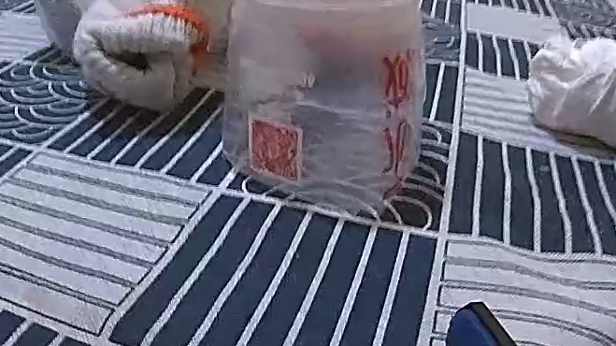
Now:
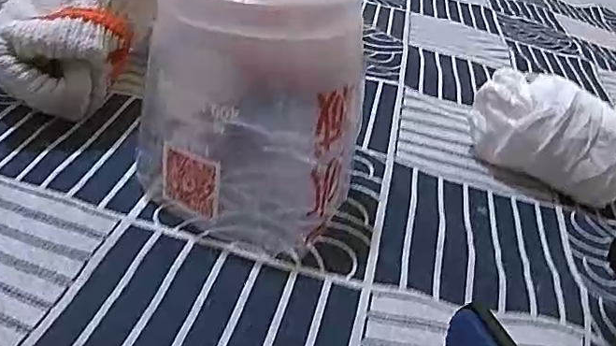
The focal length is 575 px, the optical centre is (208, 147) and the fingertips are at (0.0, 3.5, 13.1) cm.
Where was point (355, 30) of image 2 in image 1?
[411, 2]
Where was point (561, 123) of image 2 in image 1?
[611, 82]
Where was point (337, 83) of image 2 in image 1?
[401, 47]
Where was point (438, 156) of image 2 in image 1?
[501, 124]
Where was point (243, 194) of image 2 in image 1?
[322, 164]
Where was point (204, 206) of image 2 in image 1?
[288, 170]
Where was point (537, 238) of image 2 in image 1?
[597, 190]
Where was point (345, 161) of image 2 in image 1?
[414, 124]
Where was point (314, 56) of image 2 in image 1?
[378, 26]
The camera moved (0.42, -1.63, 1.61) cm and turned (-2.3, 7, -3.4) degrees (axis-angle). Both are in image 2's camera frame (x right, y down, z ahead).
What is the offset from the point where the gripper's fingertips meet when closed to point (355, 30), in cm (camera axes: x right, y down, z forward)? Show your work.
In image 1: (411, 2)
Lens distortion: too large to triangulate
Depth ≈ 15.3 cm
Right of the camera ≈ 4.1 cm
Down from the camera ≈ -3.2 cm
Offset = (right, down, depth) - fingertips = (4.1, -3.2, 15.3) - (0.0, 3.5, 13.1) = (4.1, -6.7, 2.2) cm
Would closing now pinch that exact spot? no
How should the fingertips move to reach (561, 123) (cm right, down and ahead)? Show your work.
In image 1: (611, 82)
Lens distortion: too large to triangulate
Depth ≈ 19.2 cm
Right of the camera ≈ 13.6 cm
Down from the camera ≈ -0.9 cm
Offset = (right, down, depth) - fingertips = (13.6, -0.9, 19.2) - (0.0, 3.5, 13.1) = (13.6, -4.4, 6.1) cm
Would closing now pinch that exact spot? no
